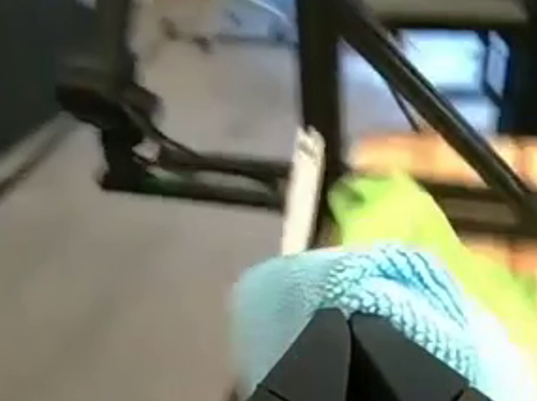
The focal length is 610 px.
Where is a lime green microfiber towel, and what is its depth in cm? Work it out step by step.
Pixel: (385, 209)
Endpoints: (333, 190), (536, 289)
Size in pixels = sqrt((536 - 333)^2 + (289 - 190)^2) = 226 px
Actual size: about 21.1 cm
Distance = focal length * actual size / size in pixels = 610 * 21.1 / 226 = 57.0 cm
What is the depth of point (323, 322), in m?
0.096
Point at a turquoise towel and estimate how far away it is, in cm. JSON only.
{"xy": [389, 279], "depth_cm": 11.5}
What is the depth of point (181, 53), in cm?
289.7
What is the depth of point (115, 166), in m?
0.691
